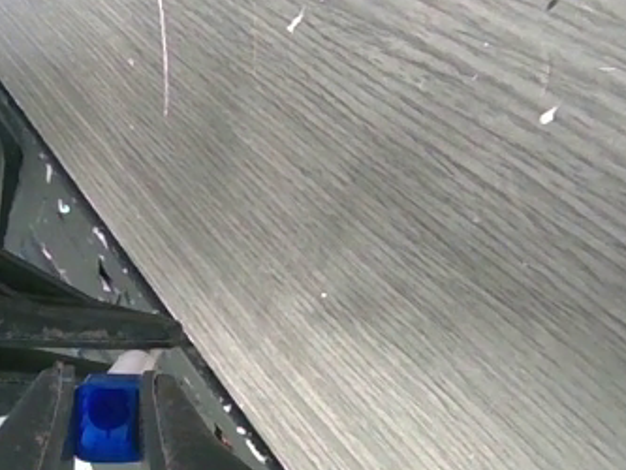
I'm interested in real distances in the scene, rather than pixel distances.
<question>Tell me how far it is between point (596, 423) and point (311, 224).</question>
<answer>Between point (596, 423) and point (311, 224), the distance is 9 centimeters.</answer>
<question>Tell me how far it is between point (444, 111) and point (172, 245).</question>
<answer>Between point (444, 111) and point (172, 245), the distance is 13 centimeters.</answer>
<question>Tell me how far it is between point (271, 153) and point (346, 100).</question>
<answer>Between point (271, 153) and point (346, 100), the distance is 3 centimeters.</answer>
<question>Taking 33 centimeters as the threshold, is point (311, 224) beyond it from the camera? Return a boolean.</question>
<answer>false</answer>
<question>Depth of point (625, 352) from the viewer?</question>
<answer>Point (625, 352) has a depth from the camera of 16 centimeters.</answer>
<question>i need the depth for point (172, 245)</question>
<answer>The depth at point (172, 245) is 28 centimeters.</answer>
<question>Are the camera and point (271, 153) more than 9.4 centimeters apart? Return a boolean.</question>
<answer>true</answer>
